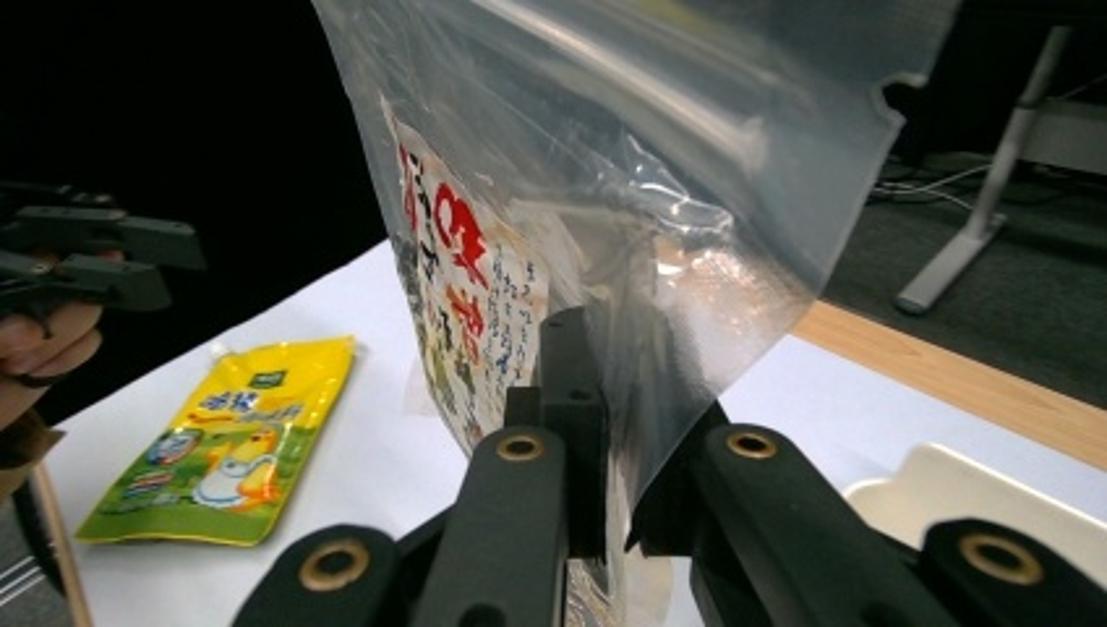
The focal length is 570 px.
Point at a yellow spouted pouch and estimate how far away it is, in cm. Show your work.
Pixel: (202, 489)
Edges: (164, 539), (337, 337)
Size in pixels = √((337 - 164)² + (539 - 337)²) = 266 px
Real size ≈ 20.7 cm
Depth = focal length × real size / size in pixels = 570 × 20.7 / 266 = 44.4 cm
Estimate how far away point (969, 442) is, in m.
0.382
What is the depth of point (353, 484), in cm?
42.3
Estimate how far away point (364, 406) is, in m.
0.482
